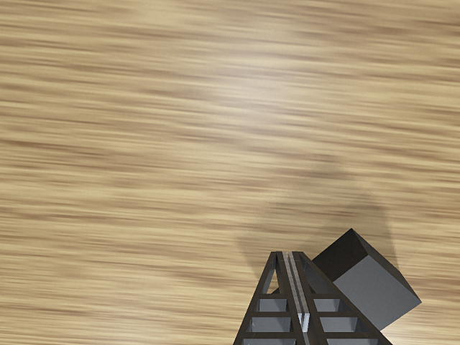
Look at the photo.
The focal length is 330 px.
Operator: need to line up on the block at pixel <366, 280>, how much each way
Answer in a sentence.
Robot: For the TCP to aim directly at the block at pixel <366, 280>, the required in-plane correction is 5.9cm right and 5.9cm down.
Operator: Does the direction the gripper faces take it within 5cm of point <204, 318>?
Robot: no
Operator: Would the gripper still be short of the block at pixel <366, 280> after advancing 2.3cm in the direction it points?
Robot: yes
